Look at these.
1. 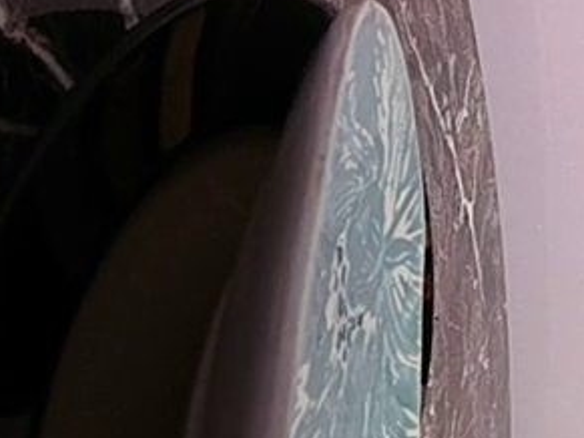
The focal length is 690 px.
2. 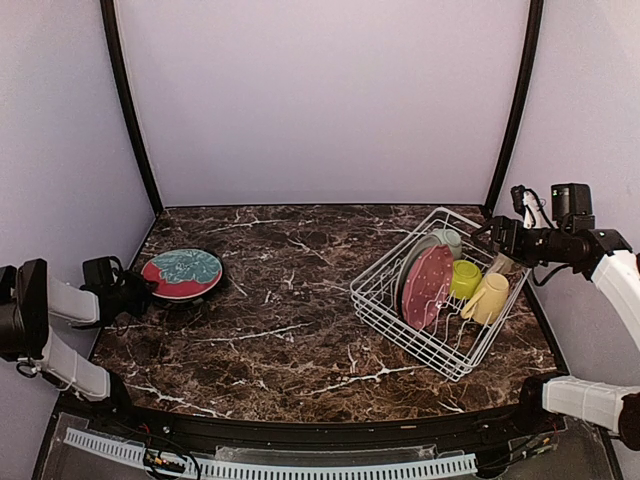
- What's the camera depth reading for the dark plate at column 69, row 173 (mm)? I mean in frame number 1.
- approximately 119 millimeters
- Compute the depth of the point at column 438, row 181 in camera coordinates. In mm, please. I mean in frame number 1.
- approximately 368 millimeters
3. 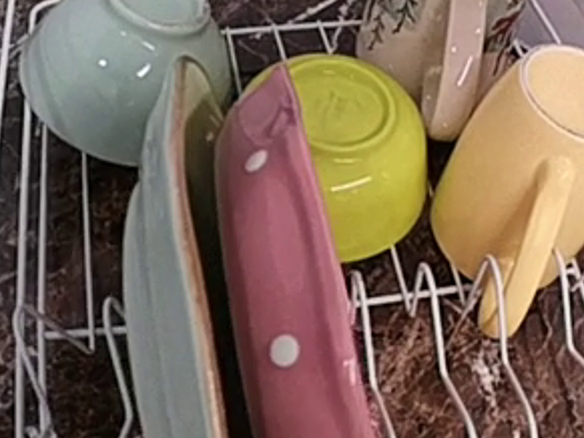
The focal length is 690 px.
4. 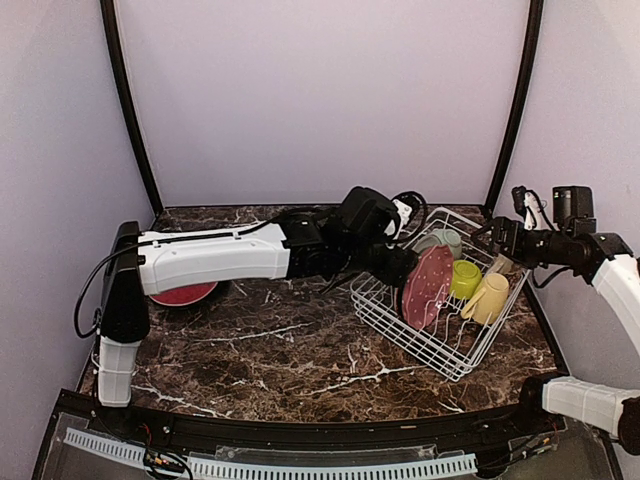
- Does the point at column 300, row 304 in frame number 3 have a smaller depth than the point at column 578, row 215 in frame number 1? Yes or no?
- yes
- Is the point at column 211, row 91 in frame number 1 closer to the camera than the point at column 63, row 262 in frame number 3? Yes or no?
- yes
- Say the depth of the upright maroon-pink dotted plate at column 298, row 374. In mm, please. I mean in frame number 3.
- approximately 138 millimeters
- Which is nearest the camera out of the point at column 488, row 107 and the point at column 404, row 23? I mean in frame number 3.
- the point at column 488, row 107
